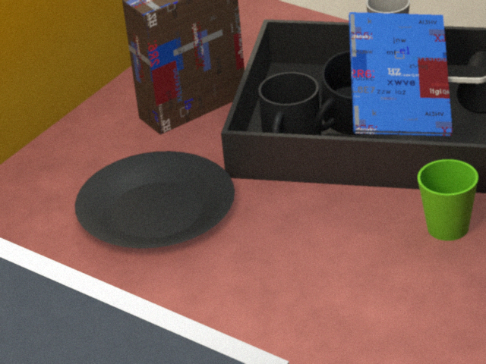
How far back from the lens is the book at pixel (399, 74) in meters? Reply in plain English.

Maybe 2.20 metres.

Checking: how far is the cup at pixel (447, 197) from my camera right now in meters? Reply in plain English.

It's 2.00 metres away.

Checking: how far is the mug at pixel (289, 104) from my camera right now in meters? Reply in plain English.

Estimated at 2.19 metres.

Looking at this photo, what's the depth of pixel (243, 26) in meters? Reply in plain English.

2.53 metres or so.

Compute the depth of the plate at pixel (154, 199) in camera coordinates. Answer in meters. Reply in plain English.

It's roughly 2.17 metres from the lens.

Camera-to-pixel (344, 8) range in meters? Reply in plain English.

Looks like 3.88 metres.

